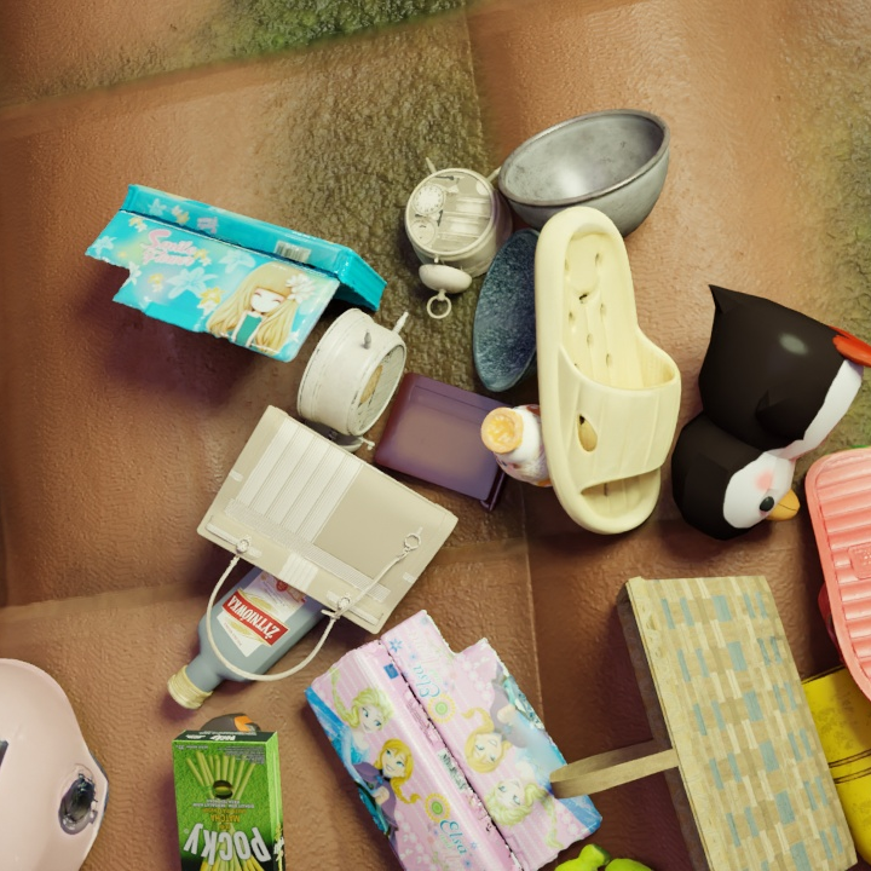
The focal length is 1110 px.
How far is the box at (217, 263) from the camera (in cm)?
95.1
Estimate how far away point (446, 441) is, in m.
0.949
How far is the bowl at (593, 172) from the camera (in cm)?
92.3
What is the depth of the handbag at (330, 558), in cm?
90.0
